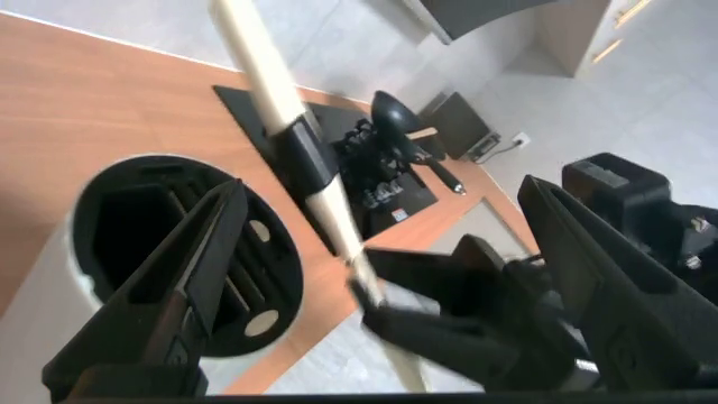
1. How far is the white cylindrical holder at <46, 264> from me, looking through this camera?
5.9 in
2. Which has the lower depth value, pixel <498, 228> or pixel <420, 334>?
pixel <420, 334>
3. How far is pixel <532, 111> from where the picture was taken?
75.6 in
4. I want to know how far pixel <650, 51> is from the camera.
65.8 in
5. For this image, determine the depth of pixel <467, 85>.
71.8 in
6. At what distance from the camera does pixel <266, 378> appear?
15.5 in
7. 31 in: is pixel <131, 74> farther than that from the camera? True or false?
false
